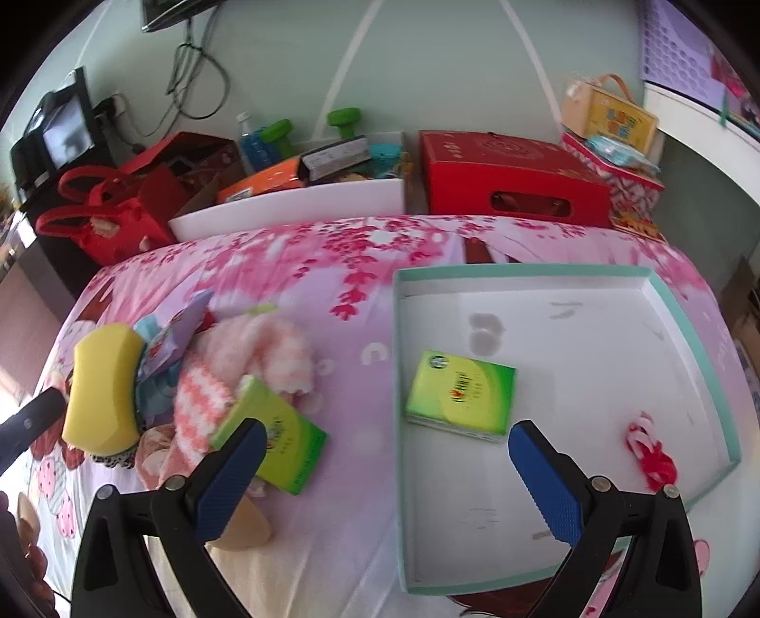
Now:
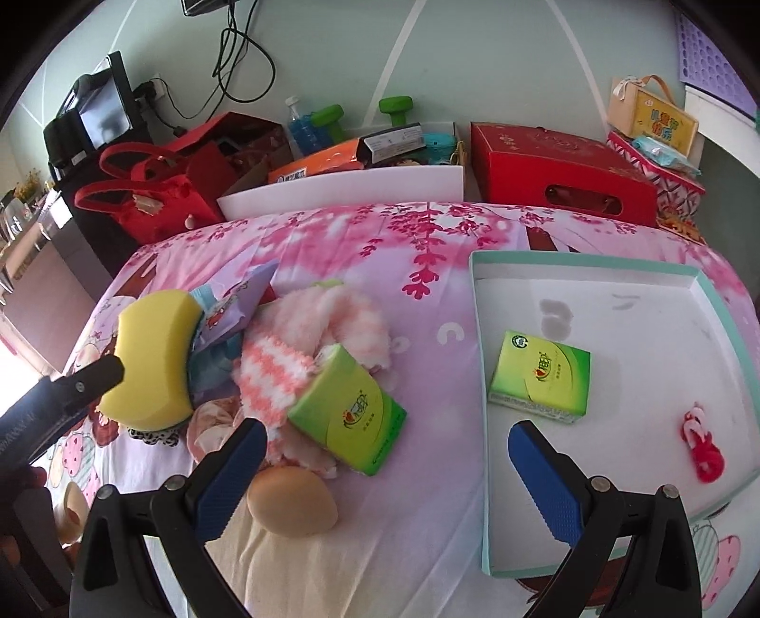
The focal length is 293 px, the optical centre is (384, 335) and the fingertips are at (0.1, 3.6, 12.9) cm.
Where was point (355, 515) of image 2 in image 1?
[286, 531]
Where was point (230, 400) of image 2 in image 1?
[171, 426]
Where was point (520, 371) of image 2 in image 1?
[436, 392]
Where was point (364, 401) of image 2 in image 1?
[279, 427]
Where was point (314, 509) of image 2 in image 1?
[247, 525]
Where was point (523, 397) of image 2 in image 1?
[439, 418]
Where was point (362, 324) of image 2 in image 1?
[285, 350]
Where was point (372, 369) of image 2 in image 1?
[295, 394]
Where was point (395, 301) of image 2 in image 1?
[324, 323]
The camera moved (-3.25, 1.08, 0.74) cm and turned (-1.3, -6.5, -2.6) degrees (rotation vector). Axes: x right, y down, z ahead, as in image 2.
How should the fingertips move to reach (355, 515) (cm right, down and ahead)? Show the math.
Match in image 1: (286, 531)
Lens distortion: too large to triangulate
Depth ≈ 14.6 cm
Right of the camera ≈ -1.7 cm
Down from the camera ≈ 10.4 cm
From the fingertips = (right, down, depth) − fingertips = (-1.7, 10.4, 14.6) − (0.1, 3.6, 12.9) = (-1.8, 6.8, 1.7) cm
Would closing now pinch that exact spot? no
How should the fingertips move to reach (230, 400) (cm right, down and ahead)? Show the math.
Match in image 1: (171, 426)
Lens distortion: too large to triangulate
Depth ≈ 16.3 cm
Right of the camera ≈ -9.8 cm
Down from the camera ≈ 4.1 cm
From the fingertips = (right, down, depth) − fingertips = (-9.8, 4.1, 16.3) − (0.1, 3.6, 12.9) = (-9.9, 0.5, 3.4) cm
Would closing now pinch that exact spot? no
